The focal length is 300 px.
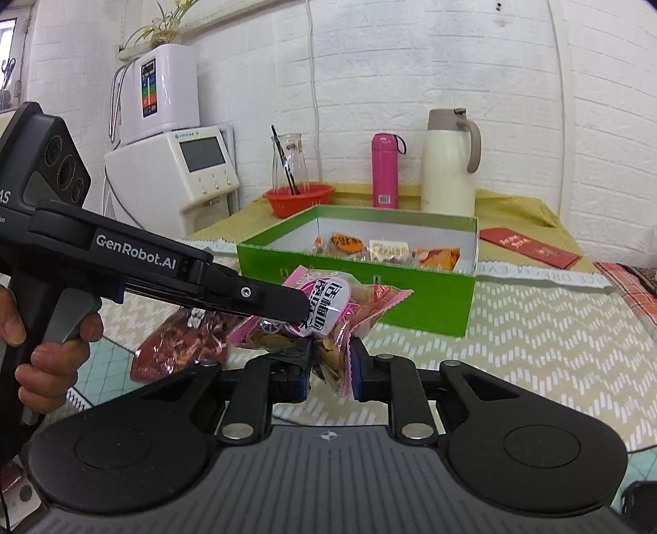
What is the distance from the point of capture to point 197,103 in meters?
0.793

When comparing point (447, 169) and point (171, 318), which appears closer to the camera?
point (171, 318)

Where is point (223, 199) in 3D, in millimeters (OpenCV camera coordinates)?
(-347, -221, 944)

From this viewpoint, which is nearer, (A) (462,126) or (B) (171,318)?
(B) (171,318)

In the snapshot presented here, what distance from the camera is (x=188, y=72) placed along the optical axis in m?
0.724

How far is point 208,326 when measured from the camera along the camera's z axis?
29.8cm

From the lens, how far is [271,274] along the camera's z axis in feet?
1.187

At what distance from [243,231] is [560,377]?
644 millimetres

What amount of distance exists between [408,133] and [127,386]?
0.774 meters

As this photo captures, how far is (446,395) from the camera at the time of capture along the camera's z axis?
0.078 meters

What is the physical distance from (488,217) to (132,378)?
0.760 meters

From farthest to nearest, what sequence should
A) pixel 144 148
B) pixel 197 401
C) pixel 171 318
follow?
pixel 144 148 → pixel 171 318 → pixel 197 401

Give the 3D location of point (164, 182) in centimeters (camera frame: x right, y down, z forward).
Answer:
(-47.5, -24.3, 76.0)

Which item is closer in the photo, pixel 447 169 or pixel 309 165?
pixel 447 169

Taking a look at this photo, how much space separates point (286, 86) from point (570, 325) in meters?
0.872

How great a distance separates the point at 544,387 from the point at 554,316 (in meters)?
0.126

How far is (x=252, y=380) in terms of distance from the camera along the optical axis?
0.078m

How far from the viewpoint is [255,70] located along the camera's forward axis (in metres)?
0.777

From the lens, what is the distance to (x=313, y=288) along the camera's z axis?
0.498 ft

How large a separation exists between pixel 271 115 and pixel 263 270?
65.5cm

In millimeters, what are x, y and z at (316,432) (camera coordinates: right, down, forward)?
(-3, 34, 56)

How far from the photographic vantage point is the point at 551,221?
610mm

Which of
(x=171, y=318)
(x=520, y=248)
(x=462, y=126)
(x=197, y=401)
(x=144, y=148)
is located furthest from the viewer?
(x=144, y=148)
